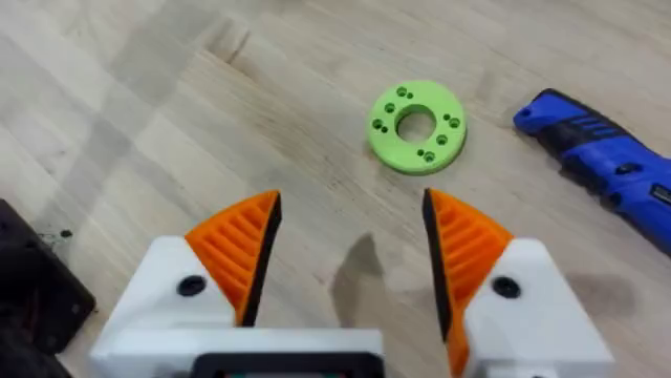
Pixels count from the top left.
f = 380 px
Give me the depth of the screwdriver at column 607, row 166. 29.4 centimeters.
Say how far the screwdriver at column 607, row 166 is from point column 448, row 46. 18.0 centimeters.
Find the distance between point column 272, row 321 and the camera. 36.1 centimeters.
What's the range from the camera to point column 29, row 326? 40.6 centimeters.
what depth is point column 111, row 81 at 46.8 centimeters.
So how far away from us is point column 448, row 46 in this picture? 38.2 centimeters.
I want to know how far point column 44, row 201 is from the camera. 45.2 centimeters.
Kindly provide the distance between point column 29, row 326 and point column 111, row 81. 28.8 centimeters.
